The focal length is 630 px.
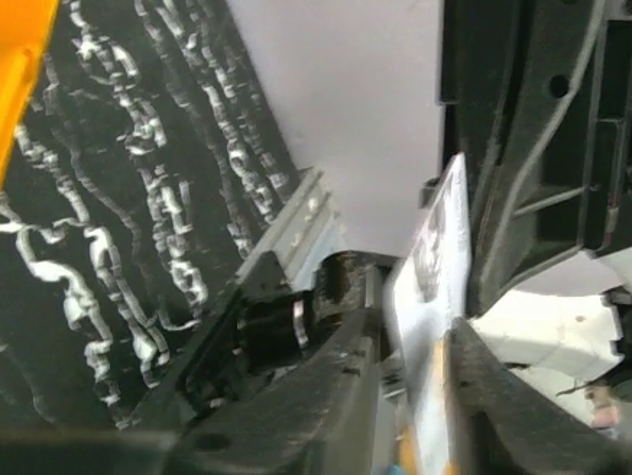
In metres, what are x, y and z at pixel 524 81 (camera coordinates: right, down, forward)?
(0.069, -0.052, 0.200)

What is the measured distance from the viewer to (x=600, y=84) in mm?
215

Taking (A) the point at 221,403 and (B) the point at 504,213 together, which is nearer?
(B) the point at 504,213

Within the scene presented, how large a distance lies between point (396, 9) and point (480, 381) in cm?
62.1

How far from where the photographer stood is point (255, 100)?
68.1cm

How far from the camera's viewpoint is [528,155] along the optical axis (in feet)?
0.616

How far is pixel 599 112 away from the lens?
0.725 ft

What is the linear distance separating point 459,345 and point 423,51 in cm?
60.5

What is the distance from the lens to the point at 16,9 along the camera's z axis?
32.6 cm

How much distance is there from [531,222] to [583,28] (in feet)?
0.221

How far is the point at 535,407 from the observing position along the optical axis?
83 millimetres

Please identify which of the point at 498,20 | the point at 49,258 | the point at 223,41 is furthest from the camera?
the point at 223,41

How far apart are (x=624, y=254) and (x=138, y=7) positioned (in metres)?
0.414

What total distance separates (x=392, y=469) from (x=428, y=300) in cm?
70.7

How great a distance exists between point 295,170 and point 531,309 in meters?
0.342

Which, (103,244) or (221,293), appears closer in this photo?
(103,244)

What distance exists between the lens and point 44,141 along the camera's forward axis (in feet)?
1.332

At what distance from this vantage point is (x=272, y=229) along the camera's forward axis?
2.132ft

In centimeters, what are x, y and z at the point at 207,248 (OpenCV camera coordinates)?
(-8.7, 0.9, 54.0)

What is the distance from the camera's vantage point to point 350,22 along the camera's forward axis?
0.673 m

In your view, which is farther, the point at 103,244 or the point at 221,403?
the point at 221,403

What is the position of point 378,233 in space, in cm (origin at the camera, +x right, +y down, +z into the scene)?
(8.1, -0.5, 80.1)

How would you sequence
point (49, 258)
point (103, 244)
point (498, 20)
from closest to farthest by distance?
1. point (498, 20)
2. point (49, 258)
3. point (103, 244)
